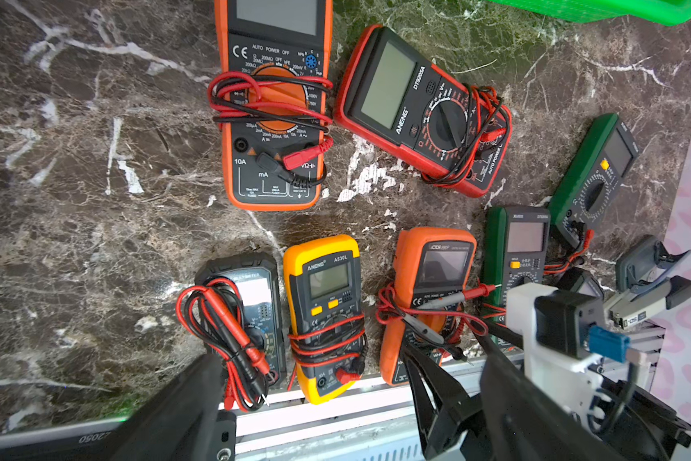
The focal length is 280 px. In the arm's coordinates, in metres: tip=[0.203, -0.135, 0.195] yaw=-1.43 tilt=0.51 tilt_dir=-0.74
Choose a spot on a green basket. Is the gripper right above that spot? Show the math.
Green basket: at (661, 1)
Going straight down, the gripper lands at: (275, 242)
Error right in the image ~ 0.333 m
Error up in the image ~ 0.203 m
Image right, in the arm's axes = (cos(yaw), sin(yaw)) = (cos(-1.43), sin(-1.43)) = (0.140, -0.990)
Image up, in the arm's axes = (-sin(yaw), cos(yaw)) = (0.990, 0.140)
Move = error right * image right + error up * image up = 0.333 * (0.140, -0.990) + 0.203 * (0.990, 0.140) = (0.248, -0.301) m
Goal = tip + move = (0.203, -0.135) + (0.248, -0.301) = (0.451, -0.436) m
Length of the move = sqrt(0.248**2 + (-0.301)**2) = 0.390 m
Lined up (within 0.02 m)? 0.390 >= 0.02, so no
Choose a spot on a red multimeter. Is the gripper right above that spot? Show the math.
Red multimeter: at (402, 104)
Going straight down, the gripper lands at: (275, 242)
Error right in the image ~ 0.111 m
Error up in the image ~ 0.118 m
Image right, in the arm's axes = (cos(yaw), sin(yaw)) = (cos(-1.43), sin(-1.43)) = (0.140, -0.990)
Image up, in the arm's axes = (-sin(yaw), cos(yaw)) = (0.990, 0.140)
Move = error right * image right + error up * image up = 0.111 * (0.140, -0.990) + 0.118 * (0.990, 0.140) = (0.132, -0.093) m
Goal = tip + move = (0.203, -0.135) + (0.132, -0.093) = (0.335, -0.228) m
Length of the move = sqrt(0.132**2 + (-0.093)**2) = 0.161 m
Lined up (within 0.02 m)? 0.161 >= 0.02, so no
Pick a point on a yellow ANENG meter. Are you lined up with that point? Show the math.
Yellow ANENG meter: at (328, 338)
Going straight down, the gripper lands at: (275, 242)
Error right in the image ~ 0.037 m
Error up in the image ~ -0.076 m
Image right, in the arm's axes = (cos(yaw), sin(yaw)) = (cos(-1.43), sin(-1.43)) = (0.140, -0.990)
Image up, in the arm's axes = (-sin(yaw), cos(yaw)) = (0.990, 0.140)
Move = error right * image right + error up * image up = 0.037 * (0.140, -0.990) + (-0.076) * (0.990, 0.140) = (-0.070, -0.047) m
Goal = tip + move = (0.203, -0.135) + (-0.070, -0.047) = (0.133, -0.182) m
Length of the move = sqrt((-0.070)**2 + (-0.047)**2) = 0.084 m
Lined up (within 0.02 m)? 0.084 >= 0.02, so no
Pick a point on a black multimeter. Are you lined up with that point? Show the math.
Black multimeter: at (251, 270)
Going straight down, the gripper lands at: (275, 242)
Error right in the image ~ -0.023 m
Error up in the image ~ -0.014 m
Image right, in the arm's axes = (cos(yaw), sin(yaw)) = (cos(-1.43), sin(-1.43)) = (0.140, -0.990)
Image up, in the arm's axes = (-sin(yaw), cos(yaw)) = (0.990, 0.140)
Move = error right * image right + error up * image up = -0.023 * (0.140, -0.990) + (-0.014) * (0.990, 0.140) = (-0.017, 0.021) m
Goal = tip + move = (0.203, -0.135) + (-0.017, 0.021) = (0.186, -0.114) m
Length of the move = sqrt((-0.017)**2 + 0.021**2) = 0.027 m
Lined up (within 0.02 m)? 0.027 >= 0.02, so no
